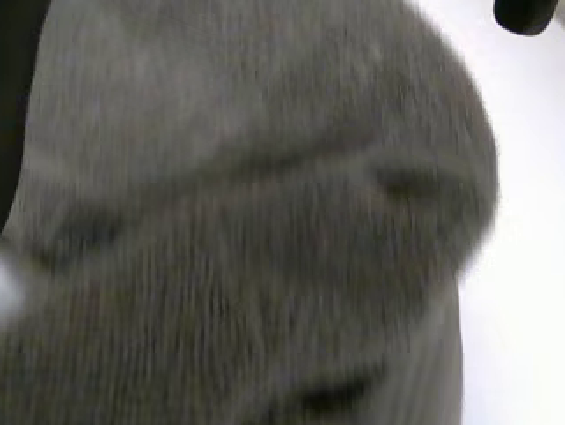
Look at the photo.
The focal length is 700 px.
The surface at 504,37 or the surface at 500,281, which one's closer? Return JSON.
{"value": "surface at 500,281"}
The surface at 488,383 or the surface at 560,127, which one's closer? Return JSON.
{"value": "surface at 488,383"}
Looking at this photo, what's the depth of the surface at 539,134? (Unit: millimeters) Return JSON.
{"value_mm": 521}
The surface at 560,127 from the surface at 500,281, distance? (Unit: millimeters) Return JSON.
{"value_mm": 176}
